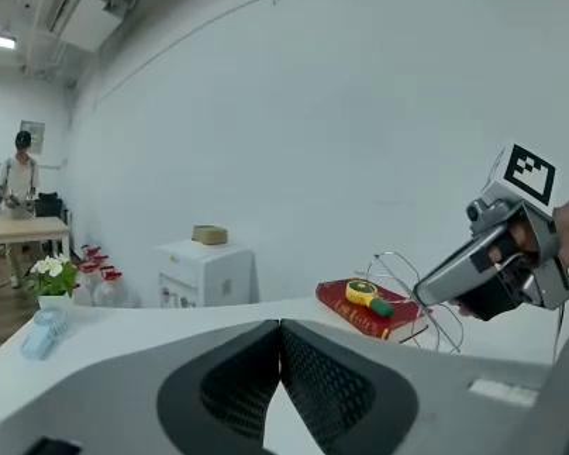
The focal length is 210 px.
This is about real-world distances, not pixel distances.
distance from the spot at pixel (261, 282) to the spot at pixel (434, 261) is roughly 682 mm
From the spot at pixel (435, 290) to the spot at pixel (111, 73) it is 3214 mm.
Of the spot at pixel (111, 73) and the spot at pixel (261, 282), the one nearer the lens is the spot at pixel (261, 282).
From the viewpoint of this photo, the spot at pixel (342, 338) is 84 mm away.
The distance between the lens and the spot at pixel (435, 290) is 172 mm.
